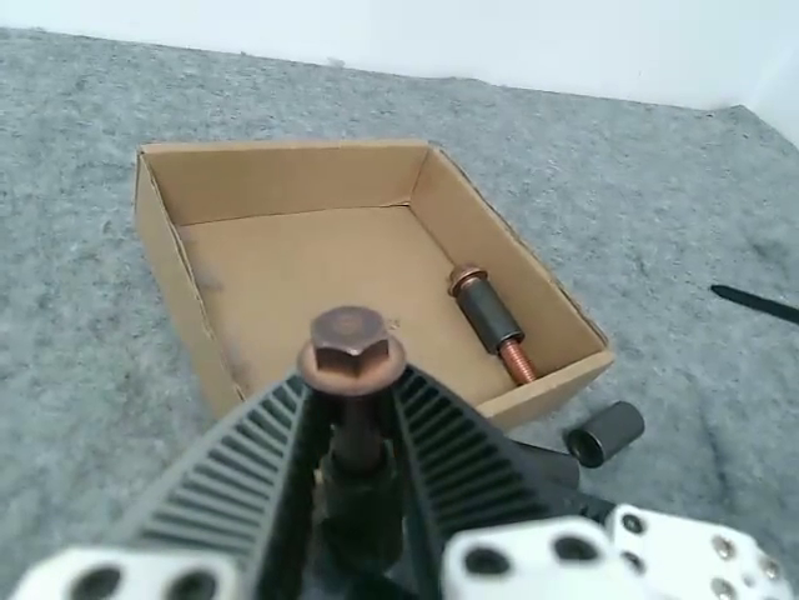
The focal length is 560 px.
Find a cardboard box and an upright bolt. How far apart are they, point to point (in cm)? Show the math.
Cardboard box: pixel (284, 183), depth: about 26.8 cm
Upright bolt: pixel (351, 348), depth: about 10.1 cm
Gap across the image: about 8.0 cm
Depth gap = 26.8 - 10.1 = 16.7 cm
Distance = sqrt(gap across the image^2 + depth gap^2) = sqrt(8.0^2 + 16.7^2) = 18.5 cm
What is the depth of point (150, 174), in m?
0.219
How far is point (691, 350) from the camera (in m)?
0.322
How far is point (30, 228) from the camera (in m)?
0.241
